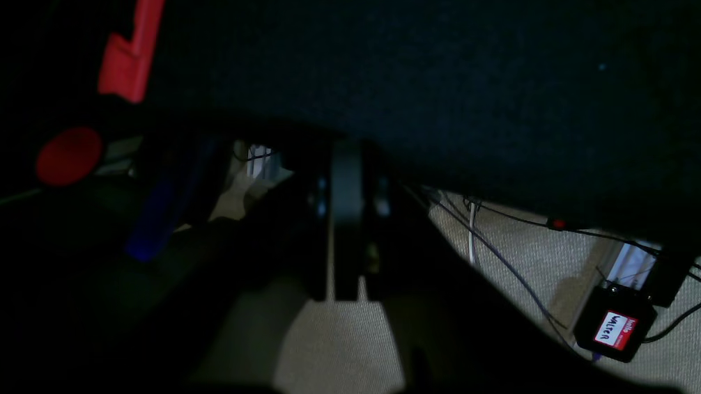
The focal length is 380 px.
When the surface at (240, 37) and the surface at (662, 90) are compared by camera distance, the farther is the surface at (240, 37).
In this photo, of the surface at (582, 253) and the surface at (688, 70), the one closer to the camera is the surface at (688, 70).
Looking through the camera, the surface at (689, 103) is about 8.8 cm away.
